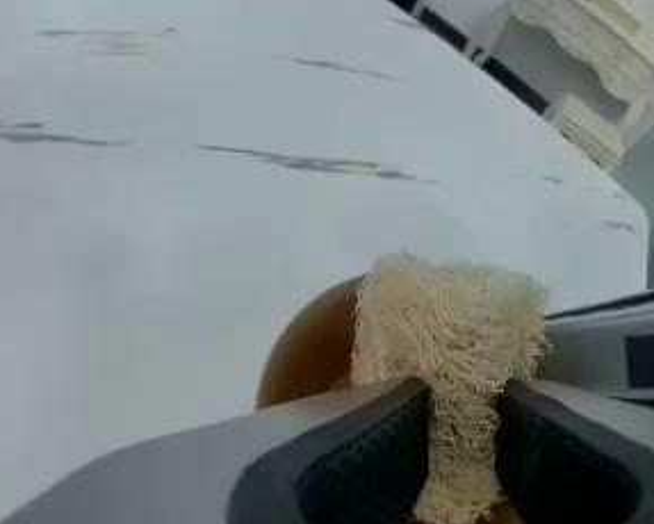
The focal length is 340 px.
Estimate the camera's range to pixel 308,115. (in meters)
Pixel 308,115 sits about 0.252m away.
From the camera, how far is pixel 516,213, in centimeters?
It's about 24.9cm away.
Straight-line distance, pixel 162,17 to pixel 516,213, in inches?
~14.0in
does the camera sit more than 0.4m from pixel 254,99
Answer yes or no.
No
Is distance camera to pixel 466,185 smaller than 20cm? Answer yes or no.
No
